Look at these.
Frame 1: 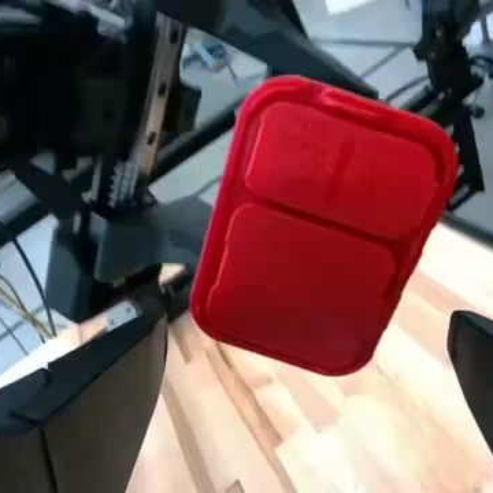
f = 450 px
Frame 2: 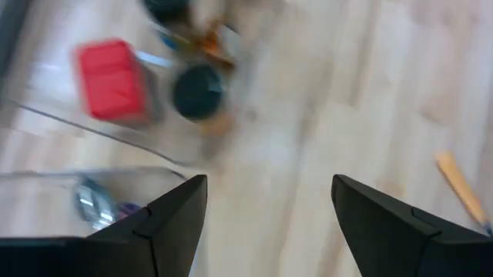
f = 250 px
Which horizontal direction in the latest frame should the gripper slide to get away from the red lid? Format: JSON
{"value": "right"}
